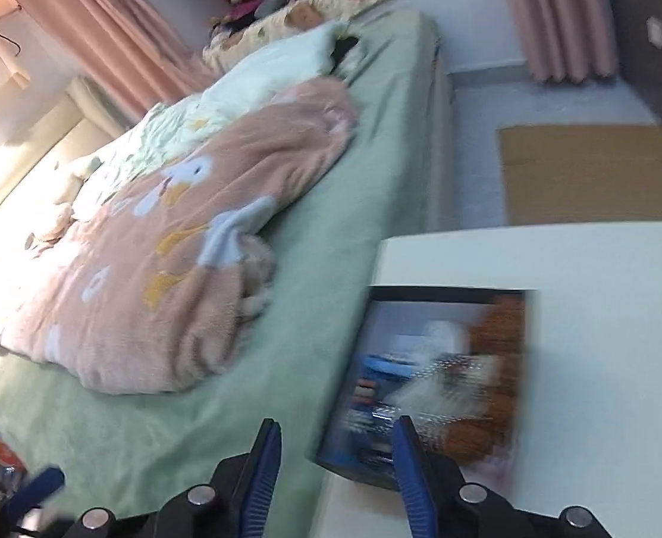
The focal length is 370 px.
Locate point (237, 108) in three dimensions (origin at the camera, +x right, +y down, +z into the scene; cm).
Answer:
(-21.8, -38.7, 79.1)

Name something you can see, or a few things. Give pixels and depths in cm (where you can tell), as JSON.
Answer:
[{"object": "brown beads", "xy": [498, 335], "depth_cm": 16.2}, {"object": "box", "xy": [365, 469]}]

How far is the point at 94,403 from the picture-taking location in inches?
16.26

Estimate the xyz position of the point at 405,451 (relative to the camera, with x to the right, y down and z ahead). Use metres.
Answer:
(0.021, 0.051, 0.092)

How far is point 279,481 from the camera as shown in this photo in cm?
24.0

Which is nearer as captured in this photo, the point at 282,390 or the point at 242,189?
the point at 282,390

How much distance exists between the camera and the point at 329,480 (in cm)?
22.0

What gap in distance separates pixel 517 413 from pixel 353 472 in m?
0.09

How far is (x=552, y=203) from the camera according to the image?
0.87 meters

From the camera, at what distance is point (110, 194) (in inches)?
40.98

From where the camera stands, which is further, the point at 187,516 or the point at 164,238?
the point at 164,238

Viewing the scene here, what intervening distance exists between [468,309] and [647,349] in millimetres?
137

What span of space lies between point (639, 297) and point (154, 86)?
7.545ft

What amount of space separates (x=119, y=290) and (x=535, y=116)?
4.711 feet

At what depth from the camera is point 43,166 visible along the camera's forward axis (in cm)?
138.6

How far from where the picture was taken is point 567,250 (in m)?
0.26

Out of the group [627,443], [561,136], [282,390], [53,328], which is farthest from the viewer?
[561,136]

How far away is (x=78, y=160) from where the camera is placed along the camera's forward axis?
1.27 metres
